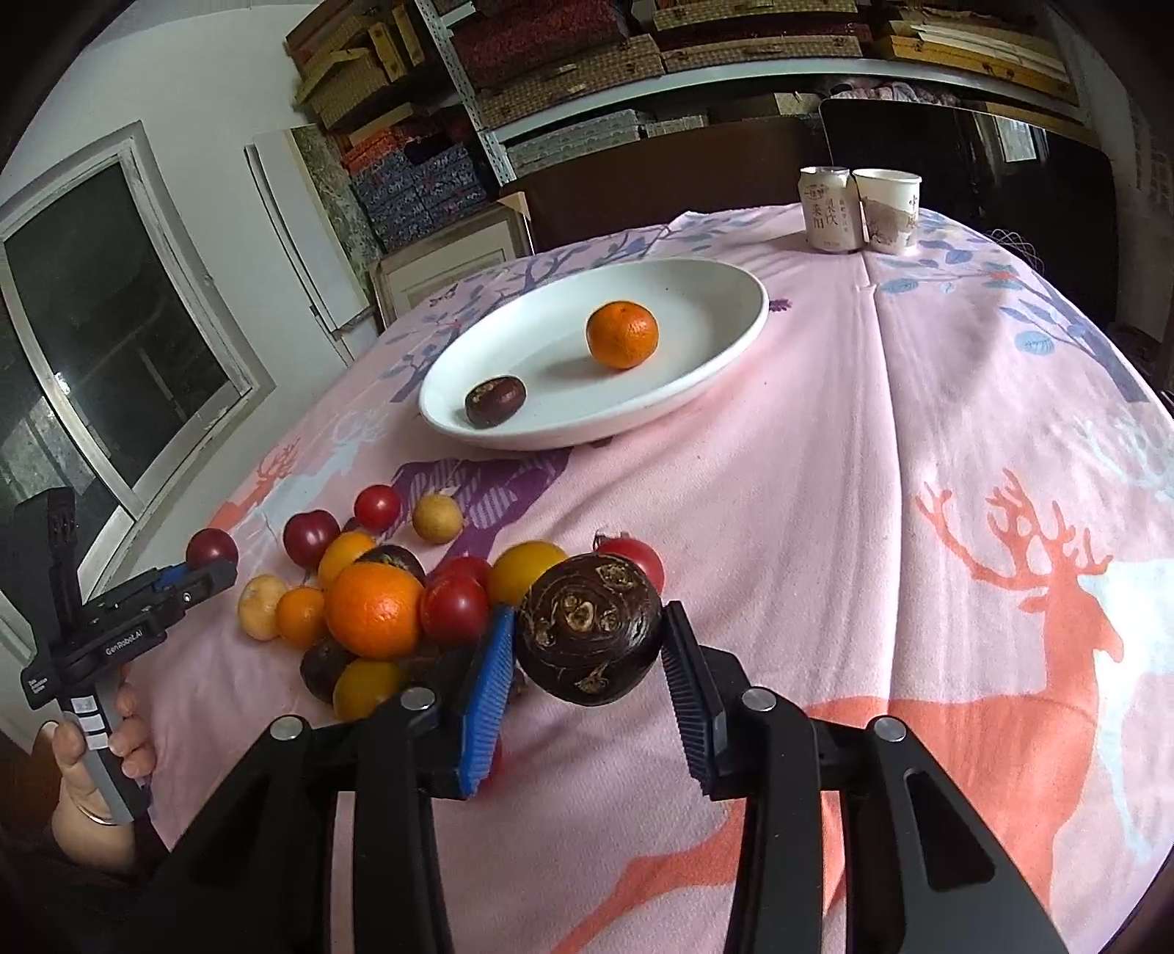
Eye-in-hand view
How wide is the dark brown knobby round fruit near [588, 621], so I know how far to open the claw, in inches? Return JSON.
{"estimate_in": 1.5}
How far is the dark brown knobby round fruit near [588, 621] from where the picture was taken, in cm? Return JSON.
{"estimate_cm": 10.6}
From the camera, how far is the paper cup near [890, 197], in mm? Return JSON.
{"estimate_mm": 280}
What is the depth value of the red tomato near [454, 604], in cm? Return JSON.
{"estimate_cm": 15.2}
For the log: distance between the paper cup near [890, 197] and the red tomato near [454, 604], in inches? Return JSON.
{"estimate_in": 18.8}
